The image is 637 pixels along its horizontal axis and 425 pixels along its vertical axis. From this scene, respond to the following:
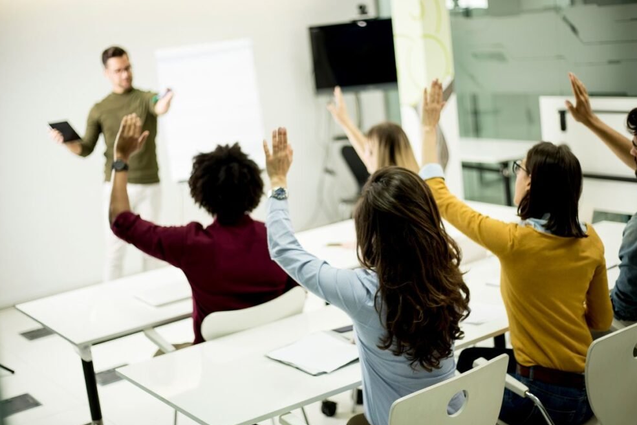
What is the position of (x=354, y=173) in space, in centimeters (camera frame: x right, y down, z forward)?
(30, -33, 691)

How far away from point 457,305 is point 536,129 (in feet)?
12.0

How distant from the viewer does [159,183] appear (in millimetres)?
5980

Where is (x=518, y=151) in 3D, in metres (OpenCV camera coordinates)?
(1.42, -0.44, 5.78)

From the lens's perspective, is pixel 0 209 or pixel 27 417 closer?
pixel 27 417

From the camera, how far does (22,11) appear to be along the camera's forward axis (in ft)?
19.5

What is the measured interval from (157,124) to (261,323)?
3.49m

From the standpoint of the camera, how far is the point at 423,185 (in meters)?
2.12

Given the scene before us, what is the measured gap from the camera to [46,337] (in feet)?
17.8

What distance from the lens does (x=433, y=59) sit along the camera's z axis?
5.36 meters

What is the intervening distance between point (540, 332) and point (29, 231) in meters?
4.61

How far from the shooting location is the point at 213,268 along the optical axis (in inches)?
117

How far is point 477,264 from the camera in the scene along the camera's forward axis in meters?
3.63

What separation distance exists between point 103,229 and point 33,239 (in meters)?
0.54

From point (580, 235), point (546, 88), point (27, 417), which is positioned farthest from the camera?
point (546, 88)

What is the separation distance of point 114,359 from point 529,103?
3192mm

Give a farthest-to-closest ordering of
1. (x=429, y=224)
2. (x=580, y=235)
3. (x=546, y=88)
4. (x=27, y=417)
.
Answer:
1. (x=546, y=88)
2. (x=27, y=417)
3. (x=580, y=235)
4. (x=429, y=224)

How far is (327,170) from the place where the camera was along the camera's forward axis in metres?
7.64

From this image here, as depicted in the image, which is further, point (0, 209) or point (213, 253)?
point (0, 209)

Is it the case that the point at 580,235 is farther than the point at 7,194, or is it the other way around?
the point at 7,194

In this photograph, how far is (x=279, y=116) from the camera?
7337 millimetres

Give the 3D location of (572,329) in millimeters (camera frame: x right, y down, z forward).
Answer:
(802, 369, 2576)

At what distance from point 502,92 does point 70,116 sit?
3.24 meters
